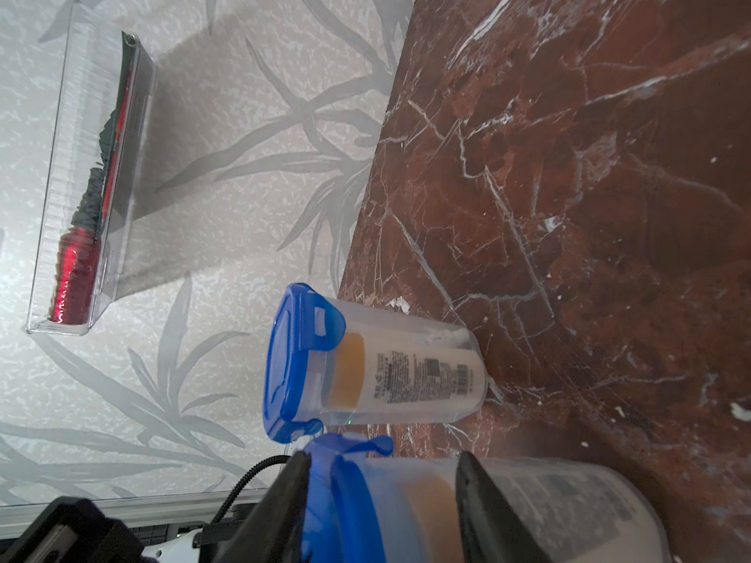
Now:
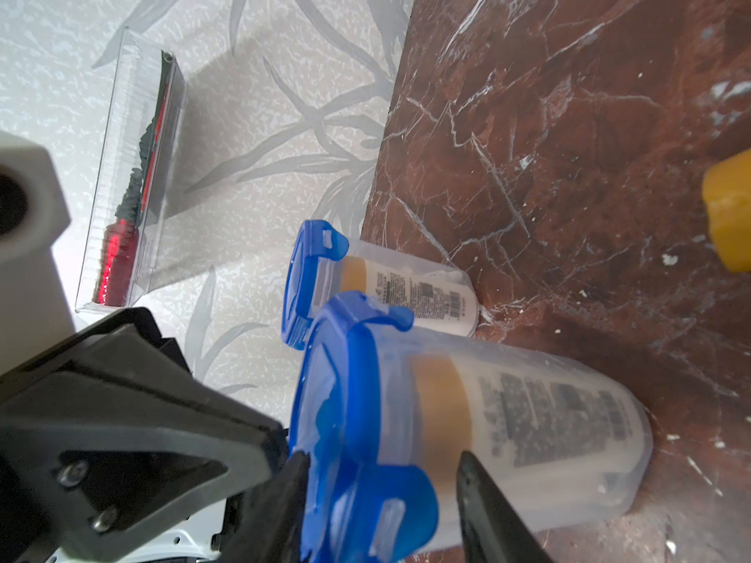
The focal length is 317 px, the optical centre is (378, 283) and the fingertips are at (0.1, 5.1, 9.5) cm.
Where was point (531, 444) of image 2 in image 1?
out of view
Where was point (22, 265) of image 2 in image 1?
out of view
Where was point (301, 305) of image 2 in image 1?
[287, 407]
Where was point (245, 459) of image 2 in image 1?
out of view
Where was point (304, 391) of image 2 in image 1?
out of view
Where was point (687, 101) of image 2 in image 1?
out of view
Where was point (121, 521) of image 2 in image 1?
out of view
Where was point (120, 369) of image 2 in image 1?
out of view
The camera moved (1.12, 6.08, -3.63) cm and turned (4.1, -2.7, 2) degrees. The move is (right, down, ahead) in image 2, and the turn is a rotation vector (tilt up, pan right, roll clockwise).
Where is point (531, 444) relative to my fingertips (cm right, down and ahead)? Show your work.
In image 1: out of view, so can't triangulate
Depth by eye ~ 11.3 cm
Right of the camera ~ 5.5 cm
Down from the camera ~ 5.4 cm
From the fingertips = (right, down, depth) - fingertips = (5.5, 5.4, 11.3) - (0.1, 5.1, 9.5) = (5.4, 0.3, 1.8) cm
Between the fingers? no
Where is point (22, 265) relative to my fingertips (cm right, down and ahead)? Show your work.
In image 1: out of view, so can't triangulate
Depth by eye ~ 11.1 cm
Right of the camera = (x - centre x) * depth / focal length = (22 - 378) * 11.1 / 317 = -12.5 cm
Down from the camera = (y - centre y) * depth / focal length = (265 - 283) * 11.1 / 317 = -0.6 cm
From the fingertips = (right, down, depth) - fingertips = (-12.5, -0.6, 11.1) - (0.1, 5.1, 9.5) = (-12.6, -5.7, 1.6) cm
Between the fingers? no
